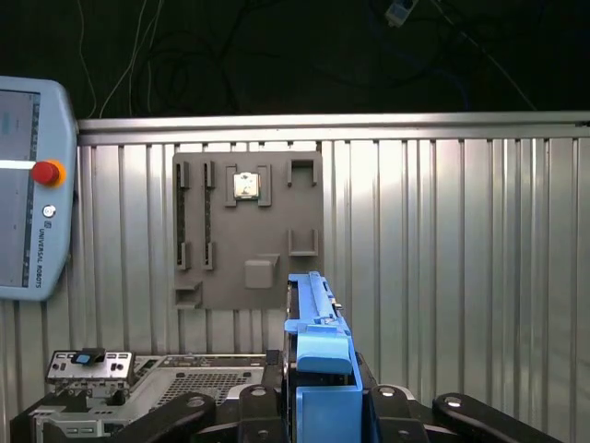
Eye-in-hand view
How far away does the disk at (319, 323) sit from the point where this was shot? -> Relative to the camera, the disk at (319, 323) sits at a depth of 15.2 cm.
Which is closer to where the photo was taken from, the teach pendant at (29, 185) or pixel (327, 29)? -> Comparing the teach pendant at (29, 185) and pixel (327, 29), the smaller distance from the camera belongs to the teach pendant at (29, 185).
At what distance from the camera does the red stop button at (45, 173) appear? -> The depth of the red stop button at (45, 173) is 45.7 cm.
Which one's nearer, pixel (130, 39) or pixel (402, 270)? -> Between pixel (130, 39) and pixel (402, 270), the one that comes first in depth is pixel (402, 270).
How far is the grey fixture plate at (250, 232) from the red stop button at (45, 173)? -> The straight-line distance between the grey fixture plate at (250, 232) and the red stop button at (45, 173) is 26.9 cm.
